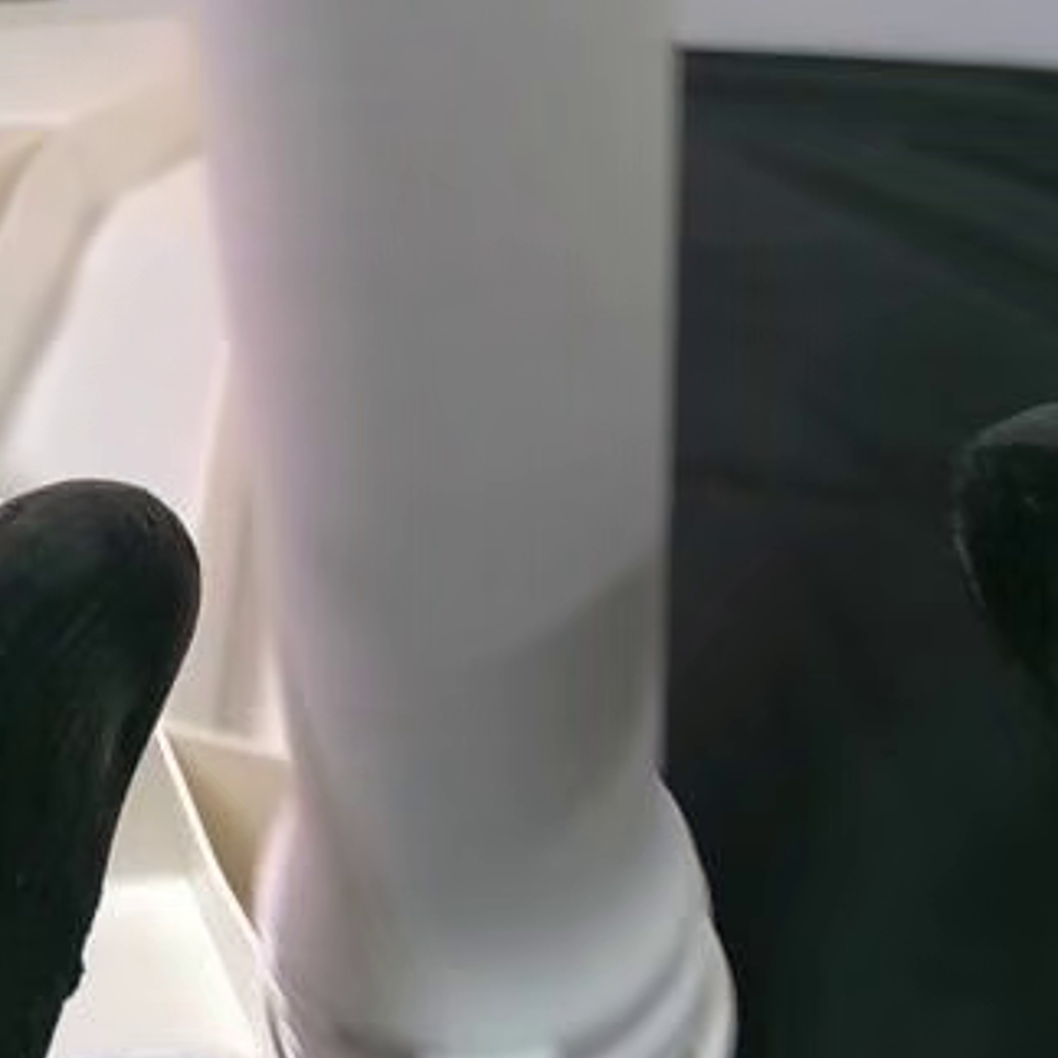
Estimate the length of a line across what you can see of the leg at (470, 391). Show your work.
Actual size ≈ 3.2 cm
Edge pixels: (250, 400), (669, 383)
Size in pixels = sqrt((669 - 250)^2 + (400 - 383)^2) = 419 px
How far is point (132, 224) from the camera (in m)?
0.408
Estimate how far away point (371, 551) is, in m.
0.098
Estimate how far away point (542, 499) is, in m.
0.097
